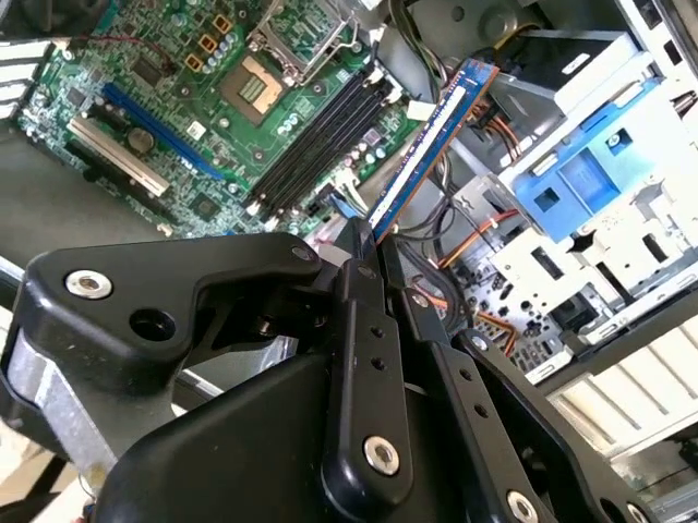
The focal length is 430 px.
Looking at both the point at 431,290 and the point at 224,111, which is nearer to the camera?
the point at 224,111

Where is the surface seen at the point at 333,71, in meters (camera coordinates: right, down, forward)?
(-0.012, -0.150, 0.341)

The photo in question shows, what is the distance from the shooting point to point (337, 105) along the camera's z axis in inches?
13.69

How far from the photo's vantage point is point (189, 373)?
0.291 m

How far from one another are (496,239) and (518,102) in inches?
4.51

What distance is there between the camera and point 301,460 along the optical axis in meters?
0.065

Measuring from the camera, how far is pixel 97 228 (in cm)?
35.3

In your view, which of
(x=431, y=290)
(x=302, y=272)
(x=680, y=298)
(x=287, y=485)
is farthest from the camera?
(x=431, y=290)

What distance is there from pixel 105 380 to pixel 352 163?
325mm

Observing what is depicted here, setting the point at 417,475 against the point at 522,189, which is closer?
the point at 417,475

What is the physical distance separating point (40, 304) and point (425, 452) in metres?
0.066

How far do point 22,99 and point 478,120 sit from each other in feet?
1.205

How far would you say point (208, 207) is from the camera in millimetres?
393

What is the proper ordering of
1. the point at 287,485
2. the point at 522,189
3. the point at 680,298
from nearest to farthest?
the point at 287,485, the point at 522,189, the point at 680,298

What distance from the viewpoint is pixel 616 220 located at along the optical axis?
0.250 metres

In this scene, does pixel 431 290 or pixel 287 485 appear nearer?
pixel 287 485

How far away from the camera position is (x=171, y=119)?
35.7cm

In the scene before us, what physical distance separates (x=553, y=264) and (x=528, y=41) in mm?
154

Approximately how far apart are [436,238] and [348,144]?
0.372 ft

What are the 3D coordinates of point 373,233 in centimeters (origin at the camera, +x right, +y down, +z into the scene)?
(0.9, -0.9, 15.2)

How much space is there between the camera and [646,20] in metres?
0.196

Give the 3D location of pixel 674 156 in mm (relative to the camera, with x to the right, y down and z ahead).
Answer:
(171, -55, 223)

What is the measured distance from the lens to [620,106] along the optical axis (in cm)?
21.6
